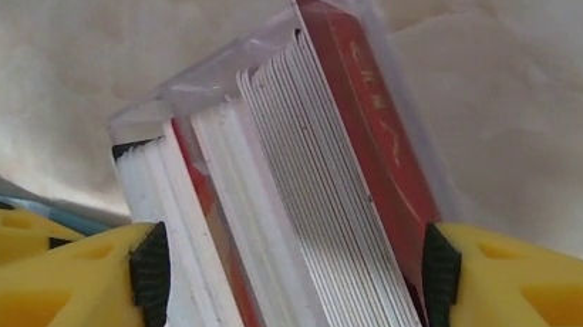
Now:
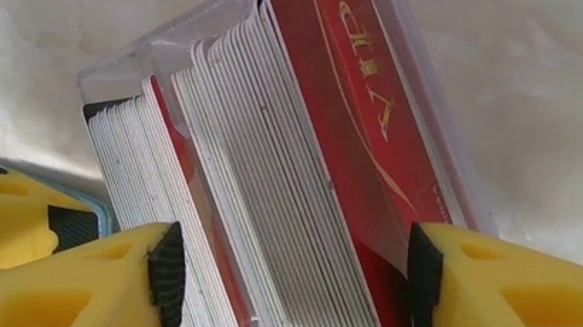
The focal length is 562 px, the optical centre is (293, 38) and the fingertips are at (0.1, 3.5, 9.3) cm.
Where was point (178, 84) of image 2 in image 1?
[198, 124]
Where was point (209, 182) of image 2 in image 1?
[226, 214]
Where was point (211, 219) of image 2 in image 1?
[228, 249]
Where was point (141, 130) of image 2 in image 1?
[163, 168]
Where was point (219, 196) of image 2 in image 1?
[236, 227]
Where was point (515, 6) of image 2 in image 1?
[510, 45]
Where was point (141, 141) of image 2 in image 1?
[163, 178]
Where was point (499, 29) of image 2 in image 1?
[497, 67]
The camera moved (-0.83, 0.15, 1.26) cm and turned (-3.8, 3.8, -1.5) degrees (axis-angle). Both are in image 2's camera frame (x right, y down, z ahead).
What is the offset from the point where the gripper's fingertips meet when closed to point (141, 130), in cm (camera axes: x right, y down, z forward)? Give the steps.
In image 1: (163, 168)
Lens distortion: small
With the camera's turn undone = (163, 168) rotated by (3.8, -3.8, 1.5) degrees = (122, 127)
Shift in x = 122 - 141 = -19 px
Pixels from centre = 122 - 293 = -171 px
Depth = (focal length · move right - pixels from centre · move ahead) / shift = (562 · (-0.83) - (-171) · 1.26) / (-19) = (-466.46 - (-215.46)) / (-19) = -251 / (-19) = 13.2 cm
Right of the camera = (x - centre x) · depth / focal length = (141 - 293) · 13.2 / 562 = -3.6 cm
Down from the camera = (y - centre y) · depth / focal length = (130 - 38) · 13.2 / 562 = 2.2 cm
Offset = (right, down, depth) - fingertips = (-3.6, 2.2, 13.2) - (0.1, 3.5, 9.3) = (-3.7, -1.3, 3.9) cm
Would the fingertips close on that exact spot? no
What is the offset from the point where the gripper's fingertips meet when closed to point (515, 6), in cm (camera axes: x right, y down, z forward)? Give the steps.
In image 1: (510, 45)
Lens distortion: small
With the camera's turn undone = (510, 45) rotated by (3.8, -3.8, 1.5) degrees = (469, 13)
Shift in x = 469 - 515 = -46 px
Pixels from centre = 469 - 293 = 176 px
Depth = (focal length · move right - pixels from centre · move ahead) / shift = (562 · (-0.83) - 176 · 1.26) / (-46) = (-466.46 - 221.76) / (-46) = -688.22 / (-46) = 15.0 cm
Right of the camera = (x - centre x) · depth / focal length = (515 - 293) · 15.0 / 562 = 5.9 cm
Down from the camera = (y - centre y) · depth / focal length = (6 - 38) · 15.0 / 562 = -0.9 cm
Offset = (right, down, depth) - fingertips = (5.9, -0.9, 15.0) - (0.1, 3.5, 9.3) = (5.8, -4.4, 5.7) cm
Would the fingertips close on that exact spot? no
